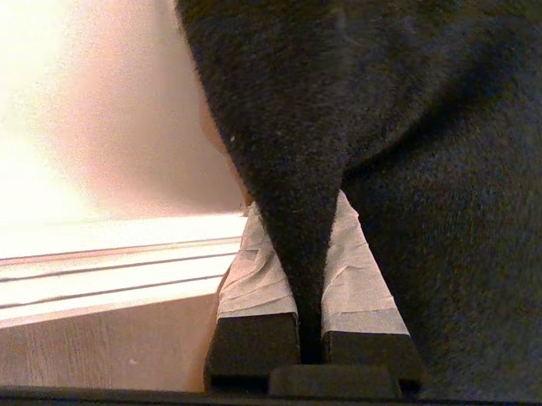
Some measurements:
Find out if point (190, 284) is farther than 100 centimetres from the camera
no
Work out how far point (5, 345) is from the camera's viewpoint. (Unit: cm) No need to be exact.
I'd estimate 57 centimetres.
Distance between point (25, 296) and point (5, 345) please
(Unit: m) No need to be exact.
Just about 0.09 metres.
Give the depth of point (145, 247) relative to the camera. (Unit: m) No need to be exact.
It's about 0.67 metres away.
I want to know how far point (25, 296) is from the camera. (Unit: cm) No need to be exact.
The depth is 57 centimetres.
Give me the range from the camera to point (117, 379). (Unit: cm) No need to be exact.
It's about 64 centimetres away.
